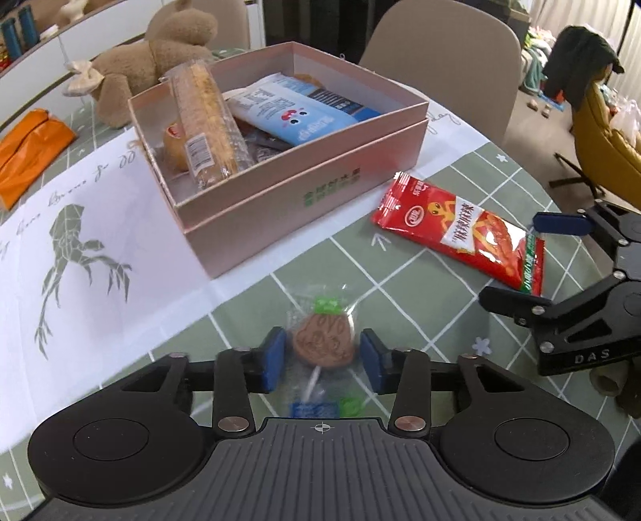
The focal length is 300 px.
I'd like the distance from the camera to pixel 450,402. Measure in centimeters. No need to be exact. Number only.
14
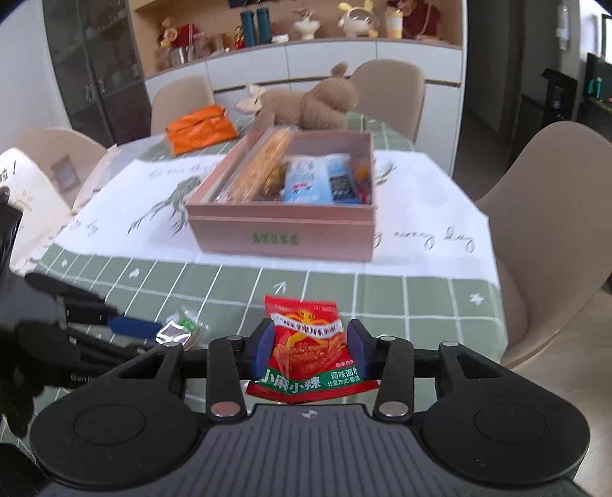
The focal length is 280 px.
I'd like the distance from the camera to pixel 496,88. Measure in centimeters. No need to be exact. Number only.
206
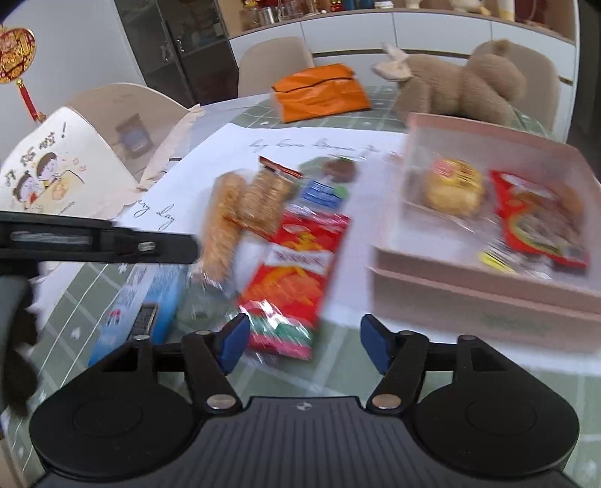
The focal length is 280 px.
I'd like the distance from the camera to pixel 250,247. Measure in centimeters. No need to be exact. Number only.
26
